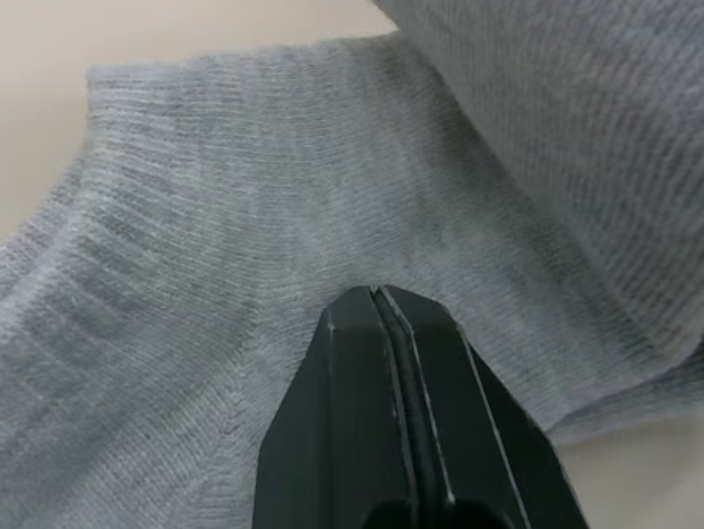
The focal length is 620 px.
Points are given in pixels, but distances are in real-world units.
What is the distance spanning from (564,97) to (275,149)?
0.044 meters

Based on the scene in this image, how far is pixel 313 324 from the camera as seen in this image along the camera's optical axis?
9.0cm

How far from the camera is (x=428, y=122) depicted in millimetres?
104

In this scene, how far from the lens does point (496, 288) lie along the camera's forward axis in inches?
3.86

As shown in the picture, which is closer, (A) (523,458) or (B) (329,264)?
(A) (523,458)

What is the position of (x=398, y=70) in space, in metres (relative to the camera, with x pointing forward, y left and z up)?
(0.105, -0.008, 0.033)

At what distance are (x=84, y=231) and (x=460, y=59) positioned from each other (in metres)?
0.057

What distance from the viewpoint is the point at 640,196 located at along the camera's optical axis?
0.071 metres

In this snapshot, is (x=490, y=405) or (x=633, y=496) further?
(x=633, y=496)

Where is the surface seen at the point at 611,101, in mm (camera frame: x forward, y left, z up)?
(67, -27, 17)

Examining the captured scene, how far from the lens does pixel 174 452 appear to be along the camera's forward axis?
0.264ft

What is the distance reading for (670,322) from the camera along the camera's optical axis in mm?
84

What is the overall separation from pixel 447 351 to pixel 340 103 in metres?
0.049

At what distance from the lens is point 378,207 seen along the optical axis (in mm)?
99

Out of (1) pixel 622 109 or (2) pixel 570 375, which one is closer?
(1) pixel 622 109

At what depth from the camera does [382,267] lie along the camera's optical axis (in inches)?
3.78

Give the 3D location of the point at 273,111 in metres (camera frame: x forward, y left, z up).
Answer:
(0.098, 0.013, 0.024)

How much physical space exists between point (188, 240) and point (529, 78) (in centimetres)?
5.0

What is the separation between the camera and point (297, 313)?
0.296 feet

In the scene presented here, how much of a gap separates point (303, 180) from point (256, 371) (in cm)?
3.1

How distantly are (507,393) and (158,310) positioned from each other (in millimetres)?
47
